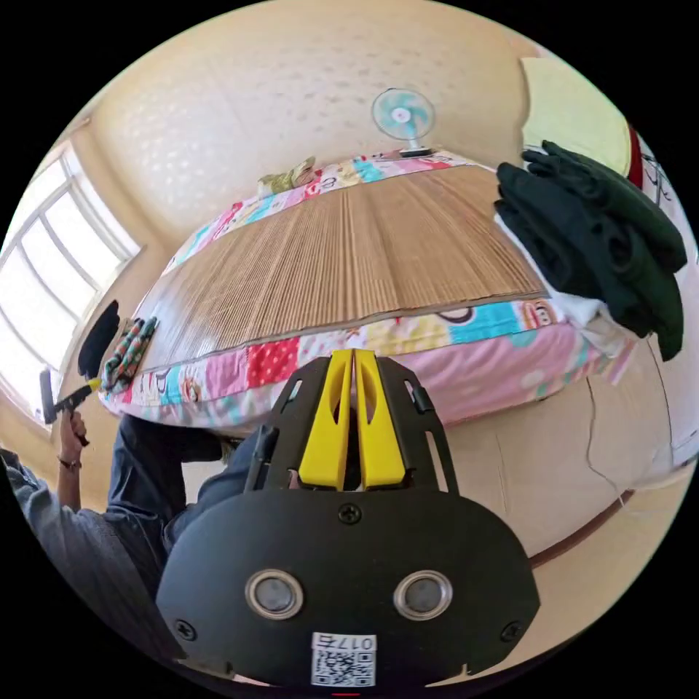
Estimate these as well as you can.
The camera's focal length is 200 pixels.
Pixel (349,288) lies at roughly 41.5 centimeters from the camera.
In this image, the depth of pixel (291,306) is roughly 43.9 centimeters.
Checking pixel (245,386) against pixel (480,490), the farther from the camera turns out to be pixel (480,490).
